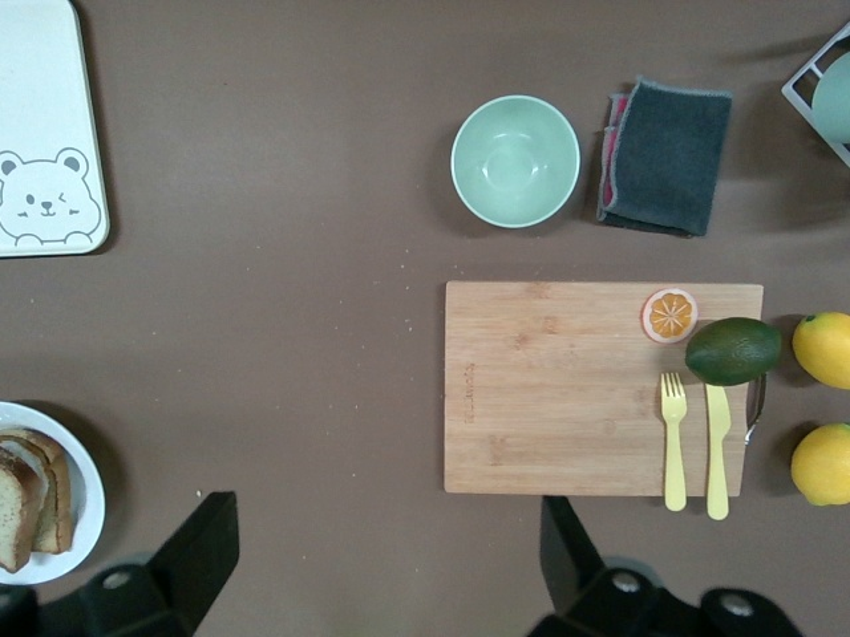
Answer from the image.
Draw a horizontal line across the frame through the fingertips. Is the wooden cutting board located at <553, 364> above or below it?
The wooden cutting board located at <553, 364> appears above the fingertips in the frame.

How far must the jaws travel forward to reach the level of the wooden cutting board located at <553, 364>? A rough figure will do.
The fingertips would draw level with the wooden cutting board located at <553, 364> after a forward move of 15 in.

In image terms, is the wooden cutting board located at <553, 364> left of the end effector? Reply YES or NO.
NO

